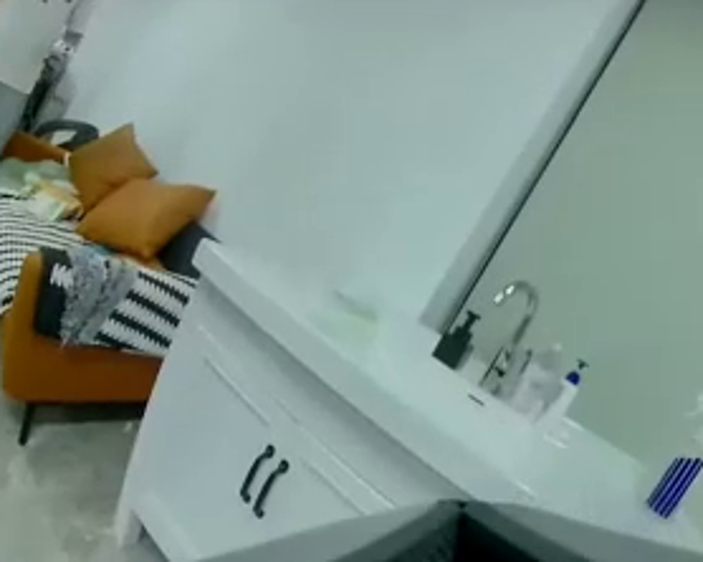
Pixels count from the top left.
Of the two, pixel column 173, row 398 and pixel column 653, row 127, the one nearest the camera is pixel column 173, row 398.
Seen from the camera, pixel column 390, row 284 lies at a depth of 1083 millimeters.
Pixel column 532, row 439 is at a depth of 701 millimeters.
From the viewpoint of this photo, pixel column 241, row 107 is 1673 millimeters away.
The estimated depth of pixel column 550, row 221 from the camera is 1043 millimeters.
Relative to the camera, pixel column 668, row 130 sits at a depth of 883 millimeters.
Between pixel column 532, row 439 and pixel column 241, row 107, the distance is 1706 millimeters.
